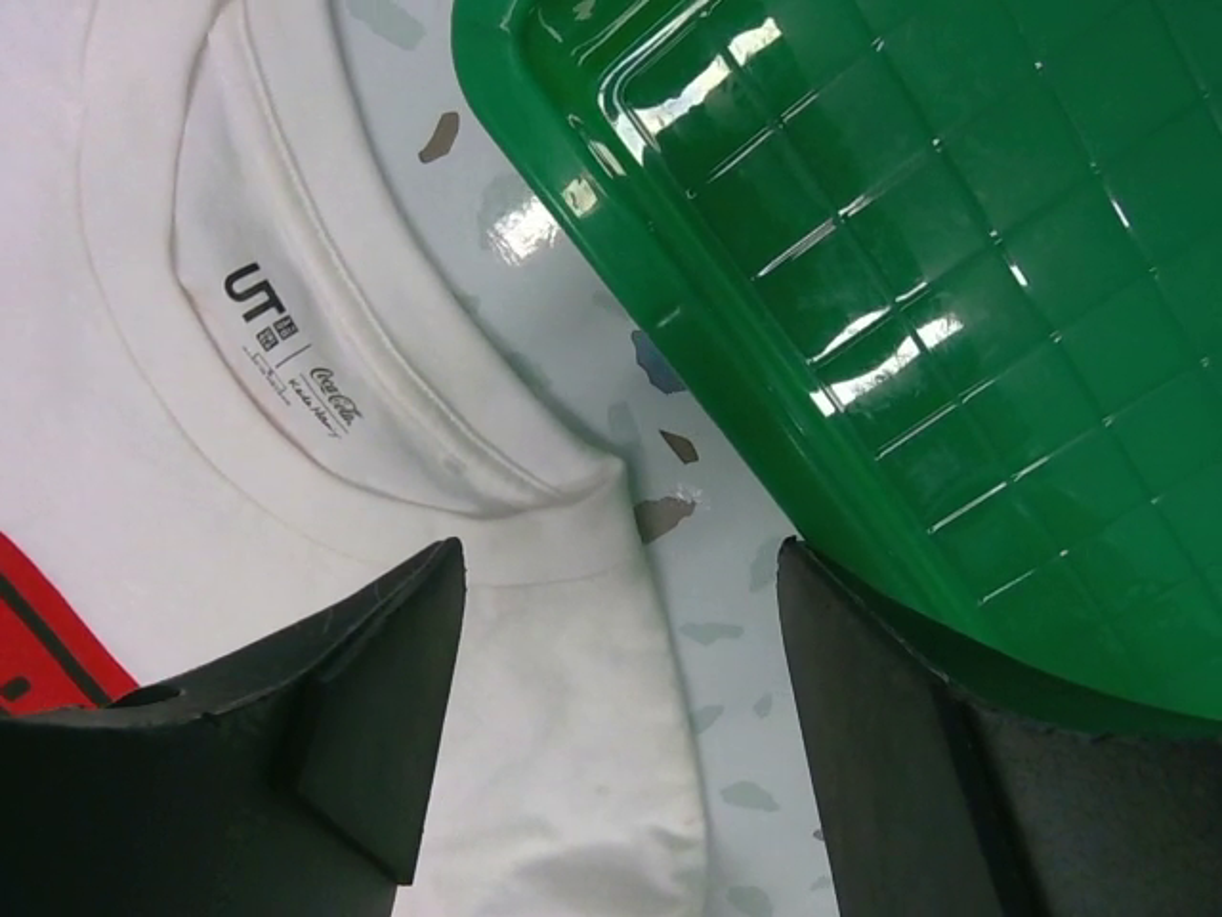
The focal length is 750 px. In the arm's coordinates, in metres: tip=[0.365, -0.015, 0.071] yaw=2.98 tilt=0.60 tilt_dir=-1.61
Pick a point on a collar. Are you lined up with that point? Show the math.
Collar: pixel (287, 325)
Going straight down, the gripper lands at: (641, 474)
Error right in the image ≈ -0.094 m
Error up in the image ≈ 0.040 m
Image right, in the arm's axes = (cos(yaw), sin(yaw)) = (cos(2.98), sin(2.98)) = (-0.987, 0.161)
Image up, in the arm's axes = (-sin(yaw), cos(yaw)) = (-0.161, -0.987)
Move = error right × image right + error up × image up = -0.094 × (-0.987, 0.161) + 0.040 × (-0.161, -0.987) = (0.086, -0.055) m
Target = tip + move = (0.365, -0.015) + (0.086, -0.055) = (0.451, -0.070) m
Distance to move = √(0.086² + (-0.055)²) = 0.102 m
Lined up (within 0.02 m)? 0.102 ≥ 0.02, so no
